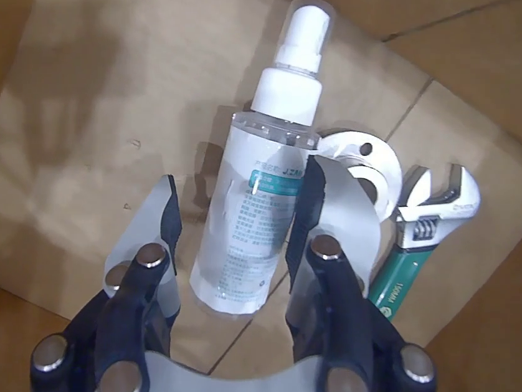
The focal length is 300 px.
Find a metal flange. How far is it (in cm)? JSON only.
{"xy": [377, 162], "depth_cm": 14.4}
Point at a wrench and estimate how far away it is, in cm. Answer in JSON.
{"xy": [426, 221], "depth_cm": 15.2}
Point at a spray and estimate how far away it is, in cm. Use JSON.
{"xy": [252, 225], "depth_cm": 12.6}
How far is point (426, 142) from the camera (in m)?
0.151
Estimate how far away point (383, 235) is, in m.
0.167
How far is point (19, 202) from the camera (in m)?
0.156
